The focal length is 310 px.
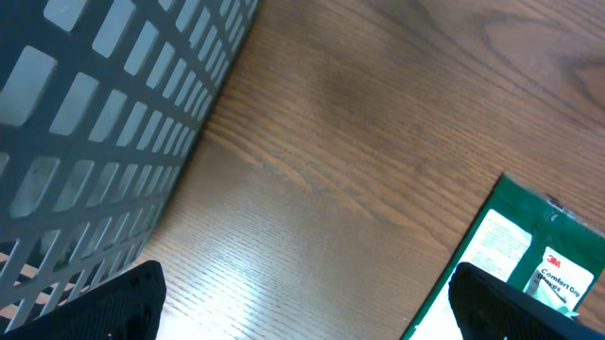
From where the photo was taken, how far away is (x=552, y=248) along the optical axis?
0.320 m

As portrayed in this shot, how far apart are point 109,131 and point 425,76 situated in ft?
1.022

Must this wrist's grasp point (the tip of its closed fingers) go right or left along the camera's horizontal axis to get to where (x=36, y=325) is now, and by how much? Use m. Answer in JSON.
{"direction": "left", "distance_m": 0.050}

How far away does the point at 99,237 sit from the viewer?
0.636ft

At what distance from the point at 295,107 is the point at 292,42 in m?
0.073

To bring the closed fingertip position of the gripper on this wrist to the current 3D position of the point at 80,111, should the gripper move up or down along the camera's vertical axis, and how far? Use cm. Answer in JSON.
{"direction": "up", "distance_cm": 5.8}

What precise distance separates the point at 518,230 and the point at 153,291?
0.356 m

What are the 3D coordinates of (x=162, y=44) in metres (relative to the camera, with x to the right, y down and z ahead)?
(-0.076, -0.067, 0.163)

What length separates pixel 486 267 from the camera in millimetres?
316

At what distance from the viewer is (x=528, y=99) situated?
34.0cm

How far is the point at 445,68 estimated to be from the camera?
1.121 ft

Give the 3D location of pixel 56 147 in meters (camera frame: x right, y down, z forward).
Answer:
(-0.101, -0.009, 0.123)

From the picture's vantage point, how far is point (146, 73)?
16.1cm

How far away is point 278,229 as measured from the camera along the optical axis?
330 millimetres

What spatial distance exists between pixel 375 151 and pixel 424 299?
168mm

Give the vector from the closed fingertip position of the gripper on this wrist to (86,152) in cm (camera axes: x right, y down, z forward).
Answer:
(-10.1, -4.2, 4.8)

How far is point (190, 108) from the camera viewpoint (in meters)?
0.243

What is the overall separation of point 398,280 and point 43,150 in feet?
1.043

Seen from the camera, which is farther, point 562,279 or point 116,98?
point 562,279

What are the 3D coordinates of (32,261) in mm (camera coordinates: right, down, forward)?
(-128, 42, 143)

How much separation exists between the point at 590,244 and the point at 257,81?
39.9 centimetres

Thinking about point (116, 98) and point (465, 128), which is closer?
point (116, 98)

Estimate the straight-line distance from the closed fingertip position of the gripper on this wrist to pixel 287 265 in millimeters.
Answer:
243

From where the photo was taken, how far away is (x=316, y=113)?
1.106ft

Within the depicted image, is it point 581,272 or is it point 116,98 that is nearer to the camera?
point 116,98
